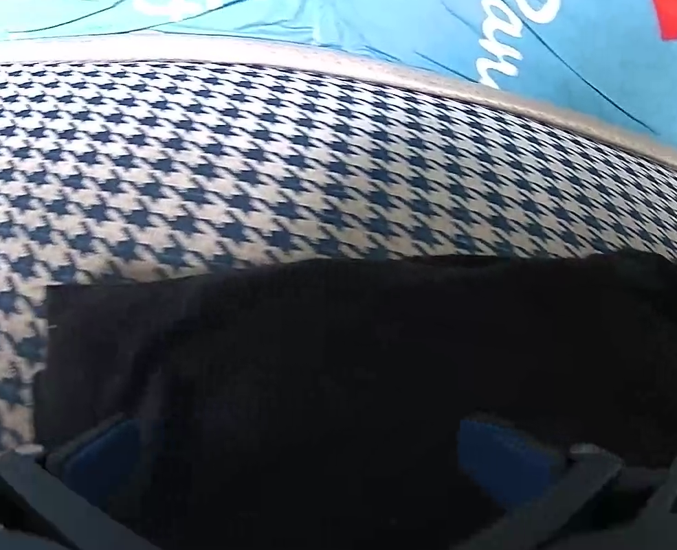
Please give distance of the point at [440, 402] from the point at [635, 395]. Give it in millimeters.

Somewhere around 104 mm.

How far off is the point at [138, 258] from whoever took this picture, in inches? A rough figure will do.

That's 9 in.

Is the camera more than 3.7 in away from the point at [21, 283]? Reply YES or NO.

YES

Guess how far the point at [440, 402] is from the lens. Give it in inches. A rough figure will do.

I'd say 8 in.

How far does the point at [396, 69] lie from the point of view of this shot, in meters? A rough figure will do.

The camera is 0.40 m from the point at [396, 69].

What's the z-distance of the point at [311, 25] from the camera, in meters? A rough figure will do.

Estimated at 0.40 m.

